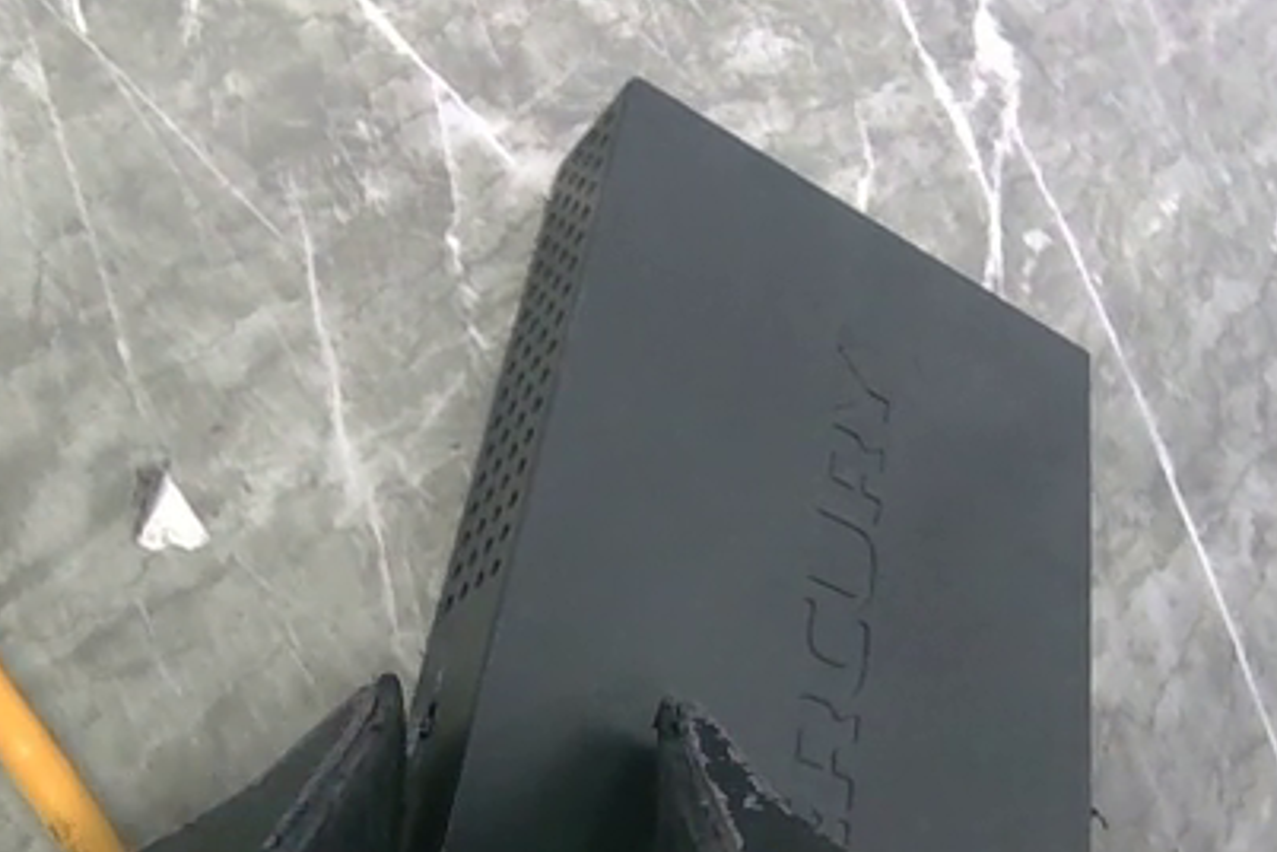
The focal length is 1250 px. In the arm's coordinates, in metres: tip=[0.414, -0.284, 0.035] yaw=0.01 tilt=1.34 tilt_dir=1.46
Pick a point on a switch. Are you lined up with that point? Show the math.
Switch: at (811, 507)
Spot straight below the gripper: (534, 725)
Error right in the picture: about 0.038 m
Error up in the picture: about 0.037 m
Picture right, in the arm's axes = (cos(yaw), sin(yaw)) = (cos(0.01), sin(0.01)) = (1.000, 0.010)
Picture up, in the arm's axes = (-sin(yaw), cos(yaw)) = (-0.010, 1.000)
Move = error right * picture right + error up * picture up = 0.038 * (1.000, 0.010) + 0.037 * (-0.010, 1.000) = (0.038, 0.037) m
New position = tip + move = (0.414, -0.284) + (0.038, 0.037) = (0.452, -0.247) m
Distance to move = sqrt(0.038^2 + 0.037^2) = 0.053 m
Lined up (within 0.02 m)? 0.053 >= 0.02, so no
